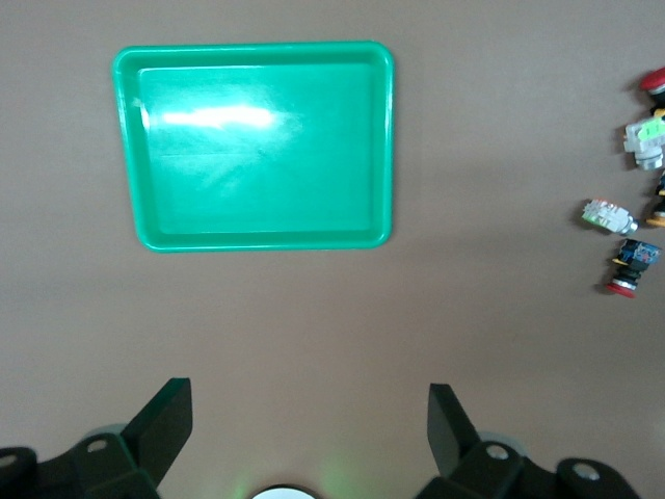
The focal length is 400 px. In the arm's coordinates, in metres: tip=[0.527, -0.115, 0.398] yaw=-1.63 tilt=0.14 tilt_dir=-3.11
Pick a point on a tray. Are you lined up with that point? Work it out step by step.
Tray: at (260, 145)
Going straight down, the gripper lands at: (324, 235)
Error right in the image ≈ -0.081 m
Error up in the image ≈ 0.119 m
Image right, in the arm's axes = (cos(yaw), sin(yaw)) = (cos(-1.63), sin(-1.63)) = (-0.059, -0.998)
Image up, in the arm's axes = (-sin(yaw), cos(yaw)) = (0.998, -0.059)
Move = error right * image right + error up * image up = -0.081 * (-0.059, -0.998) + 0.119 * (0.998, -0.059) = (0.124, 0.074) m
Goal = tip + move = (0.527, -0.115) + (0.124, 0.074) = (0.651, -0.041) m
Distance to move = sqrt(0.124^2 + 0.074^2) = 0.144 m
Lined up (within 0.02 m)? 0.144 >= 0.02, so no
